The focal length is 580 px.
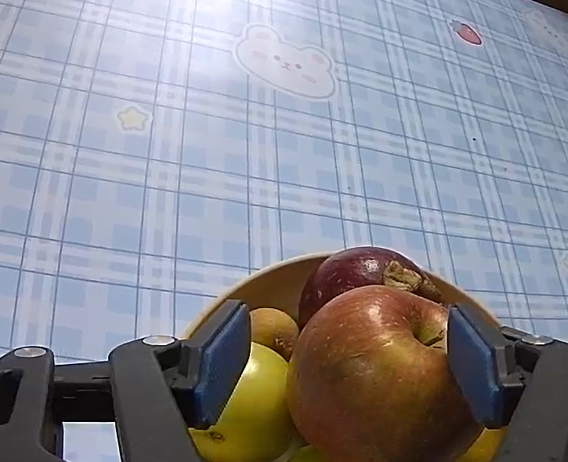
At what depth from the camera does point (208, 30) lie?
310mm

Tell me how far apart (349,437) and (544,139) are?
32.2cm

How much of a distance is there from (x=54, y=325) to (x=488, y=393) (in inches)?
6.48

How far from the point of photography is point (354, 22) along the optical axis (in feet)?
1.20

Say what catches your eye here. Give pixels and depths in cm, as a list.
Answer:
- tablecloth (44, 114): 24.6 cm

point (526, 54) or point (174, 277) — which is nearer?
point (174, 277)

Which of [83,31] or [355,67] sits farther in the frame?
[355,67]

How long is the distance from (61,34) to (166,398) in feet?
0.80

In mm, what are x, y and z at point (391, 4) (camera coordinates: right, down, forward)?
(76, -163, 393)

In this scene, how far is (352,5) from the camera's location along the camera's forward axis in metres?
0.38

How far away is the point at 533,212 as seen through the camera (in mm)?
337

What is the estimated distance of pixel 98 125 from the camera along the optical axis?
25.4cm

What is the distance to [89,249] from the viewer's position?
225mm

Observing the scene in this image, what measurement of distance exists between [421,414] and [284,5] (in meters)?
0.29

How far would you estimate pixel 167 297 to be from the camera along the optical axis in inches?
8.98

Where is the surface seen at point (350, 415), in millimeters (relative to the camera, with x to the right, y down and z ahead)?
(15, 43, 130)

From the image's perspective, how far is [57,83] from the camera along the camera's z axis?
0.26 metres

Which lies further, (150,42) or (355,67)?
(355,67)
